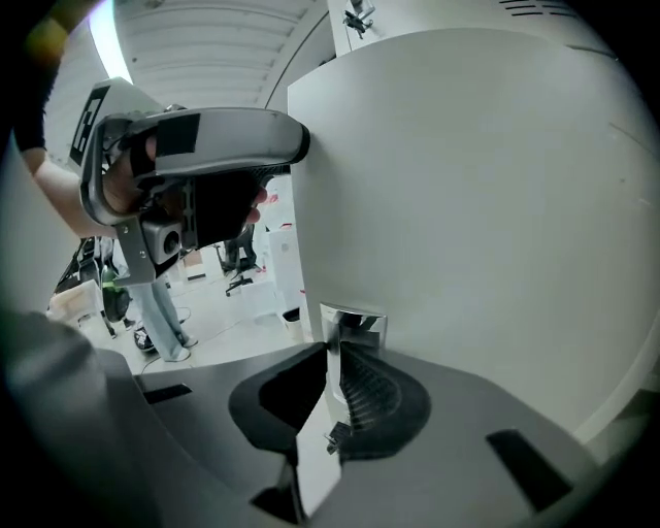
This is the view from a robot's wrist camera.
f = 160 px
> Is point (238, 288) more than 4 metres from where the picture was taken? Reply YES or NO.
NO
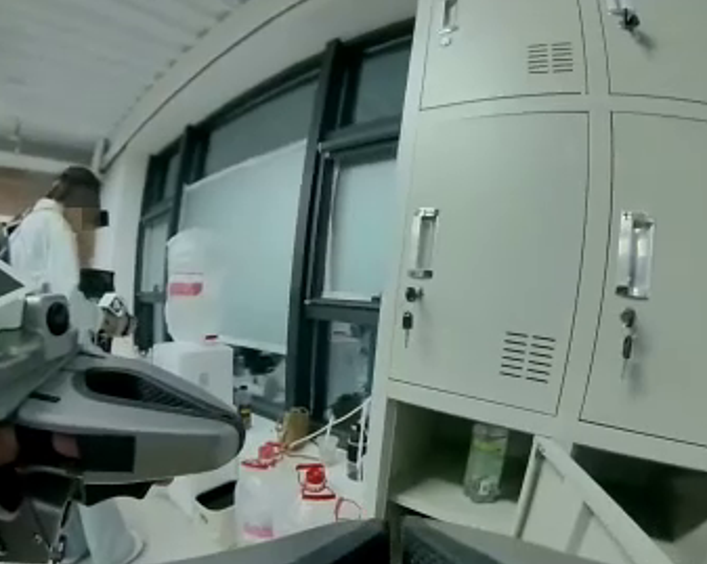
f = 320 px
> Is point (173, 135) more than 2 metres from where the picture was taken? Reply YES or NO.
YES
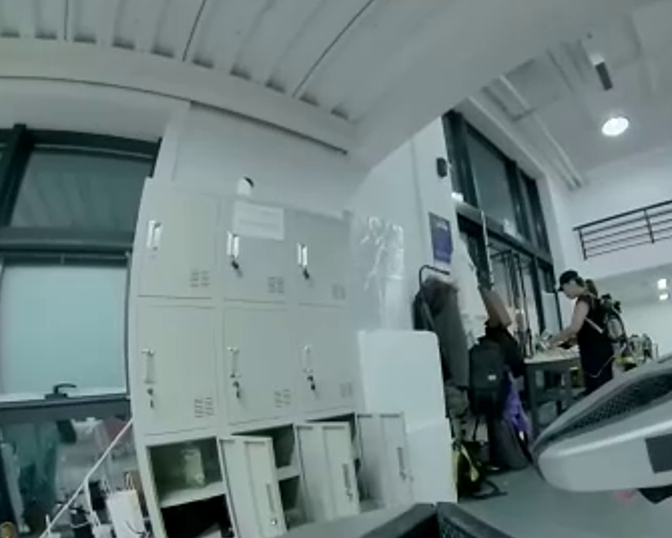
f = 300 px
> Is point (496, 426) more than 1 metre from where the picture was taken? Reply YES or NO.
YES
